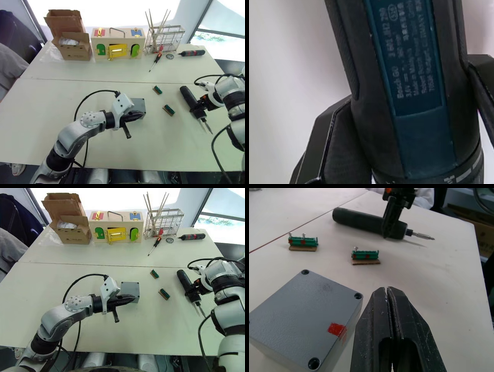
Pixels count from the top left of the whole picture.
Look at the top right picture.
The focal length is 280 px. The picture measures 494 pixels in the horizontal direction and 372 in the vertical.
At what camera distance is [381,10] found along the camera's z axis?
60 millimetres

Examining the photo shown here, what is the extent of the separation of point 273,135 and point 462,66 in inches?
3.25

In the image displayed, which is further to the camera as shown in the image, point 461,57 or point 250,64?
point 250,64

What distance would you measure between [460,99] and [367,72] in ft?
0.085

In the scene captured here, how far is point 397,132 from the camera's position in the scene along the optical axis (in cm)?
7.4

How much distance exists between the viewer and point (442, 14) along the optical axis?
0.062 metres

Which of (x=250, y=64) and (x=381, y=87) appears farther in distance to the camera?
(x=250, y=64)

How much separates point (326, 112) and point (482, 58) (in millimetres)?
47

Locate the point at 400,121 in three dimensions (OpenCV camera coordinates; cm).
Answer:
(0.8, 0.7, 7.2)

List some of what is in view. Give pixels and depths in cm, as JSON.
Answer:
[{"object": "screwdriver", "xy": [397, 6], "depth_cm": 6.0}]

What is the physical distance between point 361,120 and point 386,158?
0.52 inches

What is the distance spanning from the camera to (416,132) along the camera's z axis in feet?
0.239

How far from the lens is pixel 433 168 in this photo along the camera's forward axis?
7.8 cm

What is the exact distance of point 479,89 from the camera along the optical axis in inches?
2.75

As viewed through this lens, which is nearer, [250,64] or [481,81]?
[481,81]

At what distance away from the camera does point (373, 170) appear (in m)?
0.089

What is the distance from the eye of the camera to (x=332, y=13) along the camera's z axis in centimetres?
6.4

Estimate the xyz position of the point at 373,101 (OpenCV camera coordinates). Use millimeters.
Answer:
(1, 2, 71)
